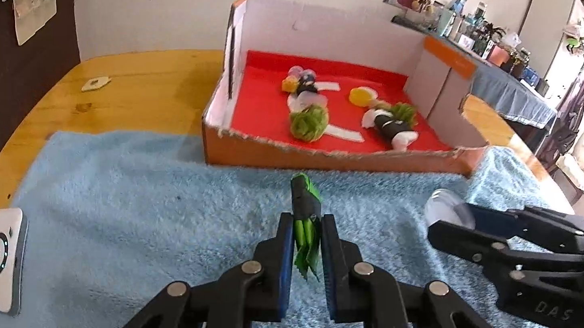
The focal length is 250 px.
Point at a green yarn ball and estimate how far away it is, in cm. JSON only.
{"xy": [310, 124], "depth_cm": 21.6}
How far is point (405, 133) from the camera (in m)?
0.241
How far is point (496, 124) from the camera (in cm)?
43.1
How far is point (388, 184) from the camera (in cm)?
20.2
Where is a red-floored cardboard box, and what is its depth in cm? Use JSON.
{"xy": [439, 73], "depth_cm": 29.5}
